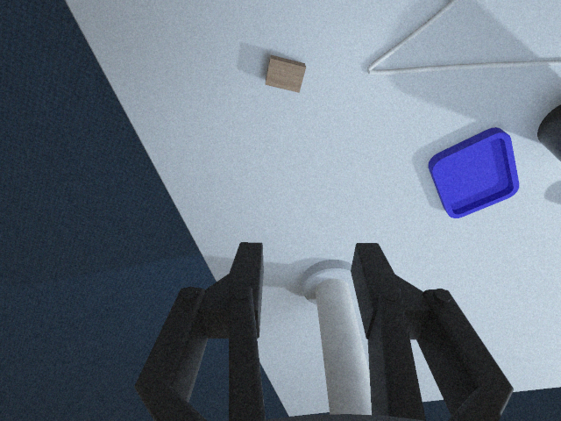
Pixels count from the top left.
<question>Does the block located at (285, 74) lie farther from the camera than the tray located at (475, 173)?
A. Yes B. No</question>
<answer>B.</answer>
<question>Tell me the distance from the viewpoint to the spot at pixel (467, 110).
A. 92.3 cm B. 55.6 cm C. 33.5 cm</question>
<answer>C.</answer>
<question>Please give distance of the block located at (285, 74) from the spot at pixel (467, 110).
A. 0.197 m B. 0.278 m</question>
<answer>A.</answer>
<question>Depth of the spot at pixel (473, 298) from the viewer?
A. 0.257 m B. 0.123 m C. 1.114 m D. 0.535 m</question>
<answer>D.</answer>
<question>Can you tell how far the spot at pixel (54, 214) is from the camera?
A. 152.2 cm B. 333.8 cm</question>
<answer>A.</answer>
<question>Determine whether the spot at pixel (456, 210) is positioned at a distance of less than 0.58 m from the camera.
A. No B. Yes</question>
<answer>B.</answer>
